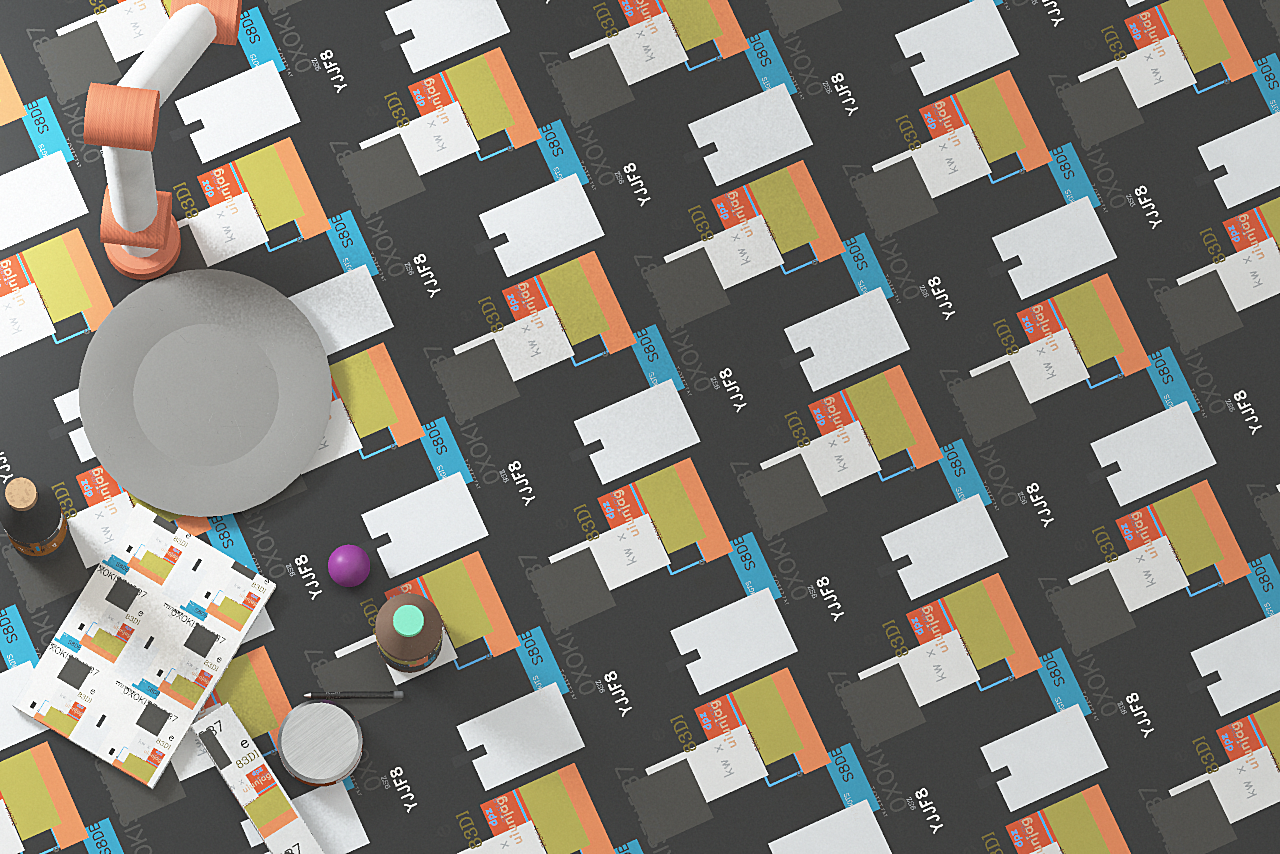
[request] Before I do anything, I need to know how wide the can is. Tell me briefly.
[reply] Close to 0.3ft.
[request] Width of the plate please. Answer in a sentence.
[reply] It measures about 0.8ft.
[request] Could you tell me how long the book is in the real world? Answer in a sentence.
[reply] I'd guess 0.8ft.
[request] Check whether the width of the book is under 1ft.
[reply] Yes.
